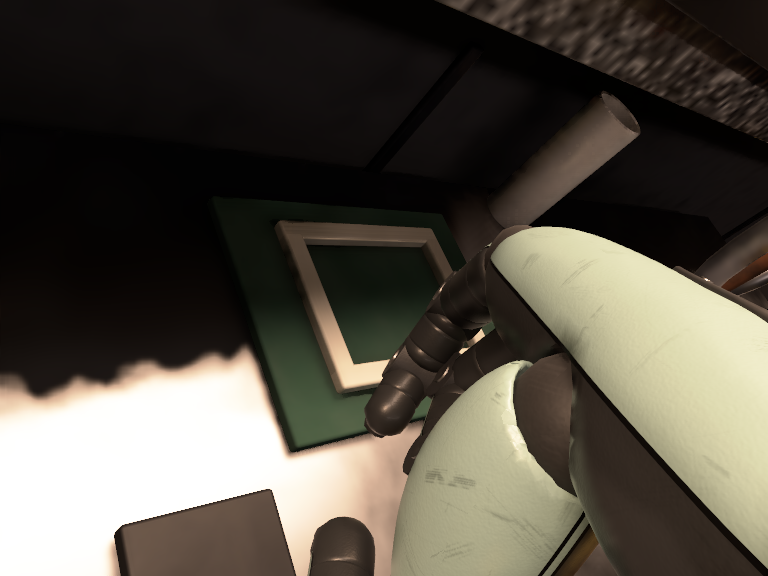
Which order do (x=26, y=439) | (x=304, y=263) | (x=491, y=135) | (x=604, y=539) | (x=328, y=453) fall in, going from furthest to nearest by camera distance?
(x=491, y=135) > (x=304, y=263) > (x=328, y=453) > (x=26, y=439) > (x=604, y=539)

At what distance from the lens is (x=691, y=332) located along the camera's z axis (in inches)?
2.95

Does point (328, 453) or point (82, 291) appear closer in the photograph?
point (82, 291)

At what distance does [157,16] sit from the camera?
296mm

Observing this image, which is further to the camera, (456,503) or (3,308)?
(3,308)

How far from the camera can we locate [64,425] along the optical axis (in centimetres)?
22.4

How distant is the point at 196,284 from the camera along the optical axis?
291 mm

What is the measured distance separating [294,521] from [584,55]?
0.271 m

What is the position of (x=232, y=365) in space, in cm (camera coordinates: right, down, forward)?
(-6.9, 3.5, 27.9)

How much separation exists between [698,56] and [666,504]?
0.381 m

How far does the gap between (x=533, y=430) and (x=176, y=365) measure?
209 millimetres

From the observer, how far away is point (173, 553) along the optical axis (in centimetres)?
21.2

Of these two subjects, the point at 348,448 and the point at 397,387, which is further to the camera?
the point at 348,448

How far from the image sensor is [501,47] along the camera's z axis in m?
0.416

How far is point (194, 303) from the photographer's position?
0.285 metres

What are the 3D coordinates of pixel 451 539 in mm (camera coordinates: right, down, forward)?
(10, 37, 90)

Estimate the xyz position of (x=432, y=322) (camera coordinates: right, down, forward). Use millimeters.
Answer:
(15, 10, 183)

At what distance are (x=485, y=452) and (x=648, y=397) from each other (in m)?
0.026

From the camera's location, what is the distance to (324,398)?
0.289 metres

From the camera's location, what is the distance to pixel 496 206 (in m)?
0.490

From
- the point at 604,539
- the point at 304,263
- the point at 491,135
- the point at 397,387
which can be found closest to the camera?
the point at 604,539

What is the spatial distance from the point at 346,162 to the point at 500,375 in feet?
1.271
